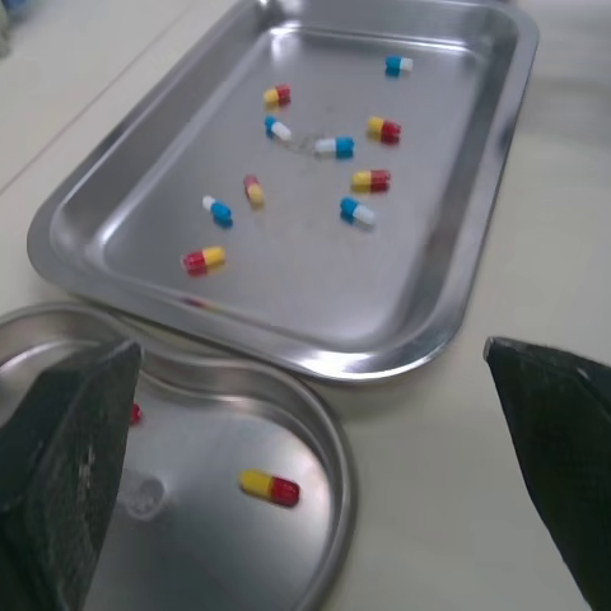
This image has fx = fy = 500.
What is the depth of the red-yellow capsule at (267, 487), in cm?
17.7
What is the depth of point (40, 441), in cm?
6.1
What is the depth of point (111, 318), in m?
0.207
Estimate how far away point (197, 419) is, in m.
0.190
